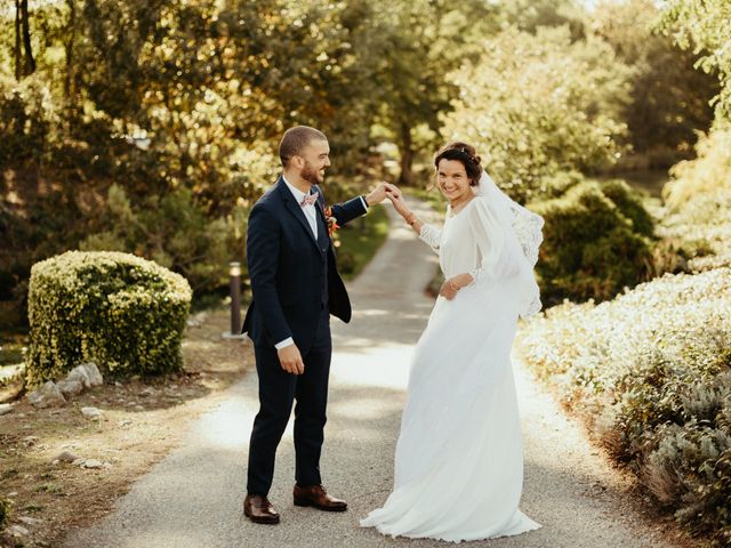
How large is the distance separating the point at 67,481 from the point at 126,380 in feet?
9.62

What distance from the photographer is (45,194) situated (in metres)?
21.5

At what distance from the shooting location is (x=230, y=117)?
20.1 m

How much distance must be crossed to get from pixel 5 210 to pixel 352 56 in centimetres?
956

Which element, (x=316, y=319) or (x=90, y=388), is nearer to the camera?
(x=316, y=319)

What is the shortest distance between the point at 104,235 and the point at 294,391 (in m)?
10.7

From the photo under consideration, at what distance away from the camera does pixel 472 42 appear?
1729 inches

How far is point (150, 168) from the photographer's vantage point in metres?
18.9

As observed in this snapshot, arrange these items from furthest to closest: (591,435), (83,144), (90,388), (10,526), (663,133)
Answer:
(663,133) > (83,144) > (90,388) > (591,435) > (10,526)

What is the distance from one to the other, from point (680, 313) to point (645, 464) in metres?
2.94

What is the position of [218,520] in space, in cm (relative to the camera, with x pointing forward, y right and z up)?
(509, -89, -149)

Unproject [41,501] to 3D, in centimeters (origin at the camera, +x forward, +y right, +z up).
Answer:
(535, -206, -145)

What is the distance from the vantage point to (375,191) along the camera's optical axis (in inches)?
213

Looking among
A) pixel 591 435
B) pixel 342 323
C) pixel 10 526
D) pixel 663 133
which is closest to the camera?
pixel 10 526

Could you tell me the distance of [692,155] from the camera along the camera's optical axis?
48.8 m

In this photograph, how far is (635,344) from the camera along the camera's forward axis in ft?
24.2

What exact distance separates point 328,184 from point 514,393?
16.5 m

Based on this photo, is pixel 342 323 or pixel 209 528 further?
pixel 342 323

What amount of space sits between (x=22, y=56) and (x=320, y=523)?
20.9 meters

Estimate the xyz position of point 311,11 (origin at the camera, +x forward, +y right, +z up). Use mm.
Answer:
(20344, -1312, 6340)

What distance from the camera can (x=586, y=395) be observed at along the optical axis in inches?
292

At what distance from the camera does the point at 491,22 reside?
45969 millimetres

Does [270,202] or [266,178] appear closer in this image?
[270,202]
